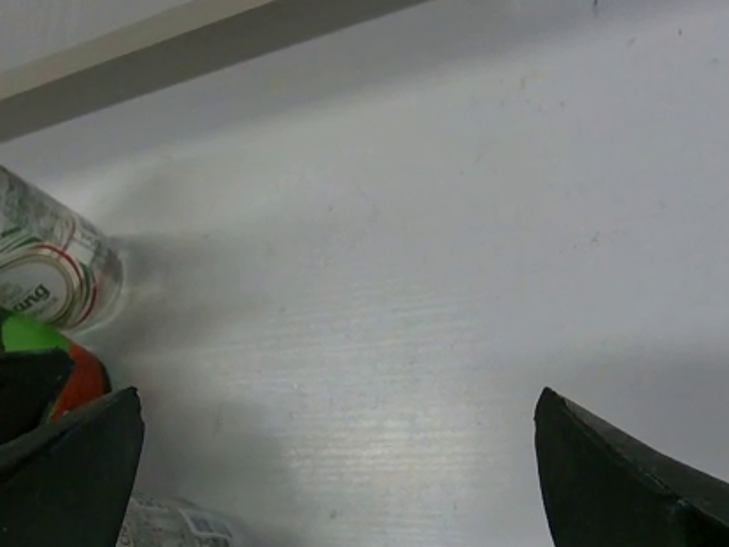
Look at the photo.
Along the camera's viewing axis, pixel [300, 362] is 12.7 inches out.
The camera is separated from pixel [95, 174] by 16.5 inches.
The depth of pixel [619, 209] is 11.7 inches.
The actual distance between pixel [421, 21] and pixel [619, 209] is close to 6.0 inches.
